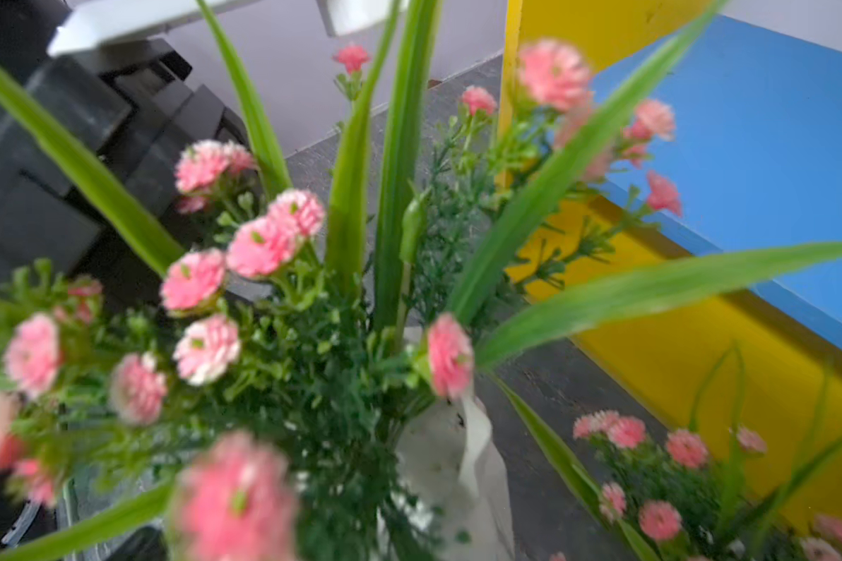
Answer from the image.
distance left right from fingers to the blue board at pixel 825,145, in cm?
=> right: 24.2
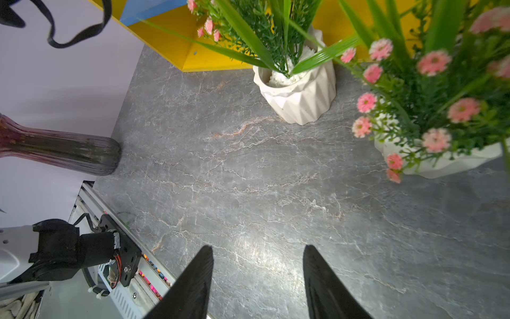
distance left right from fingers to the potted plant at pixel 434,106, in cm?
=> right: 9.8
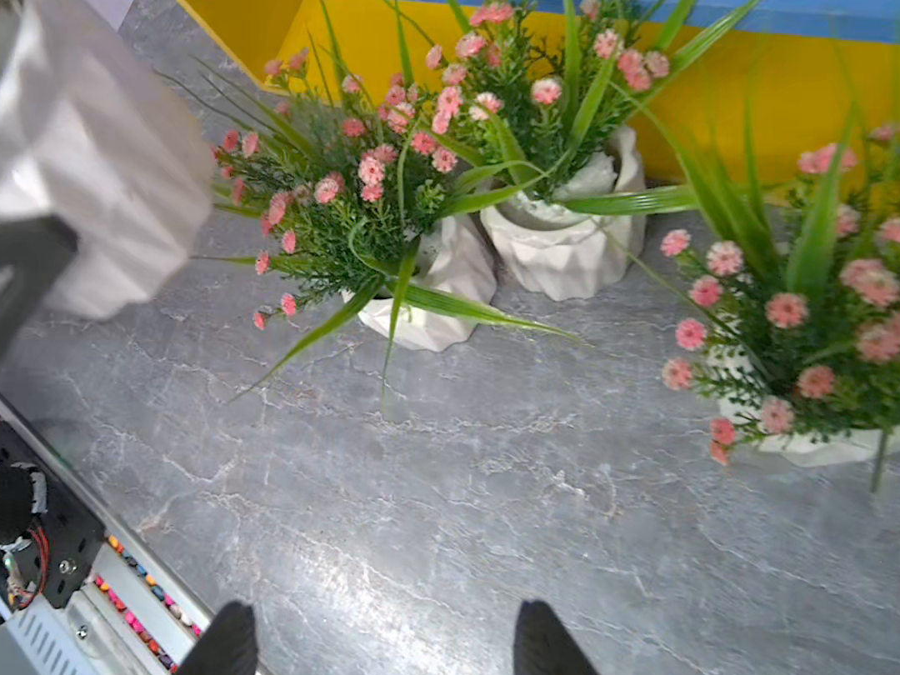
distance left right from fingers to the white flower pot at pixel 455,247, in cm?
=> right: 4.0
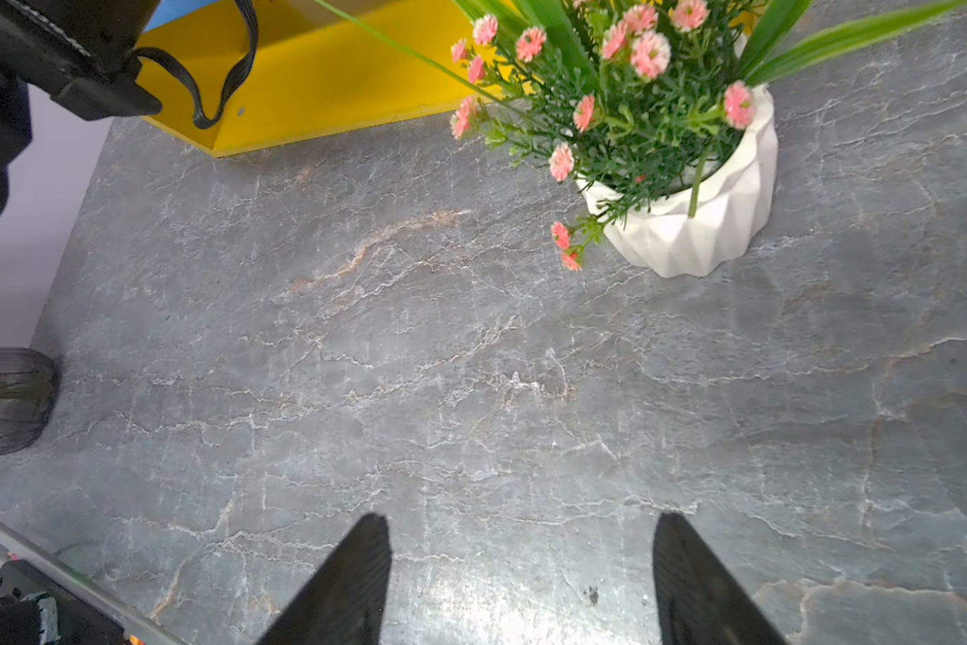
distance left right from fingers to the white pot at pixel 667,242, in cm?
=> right: 6.4
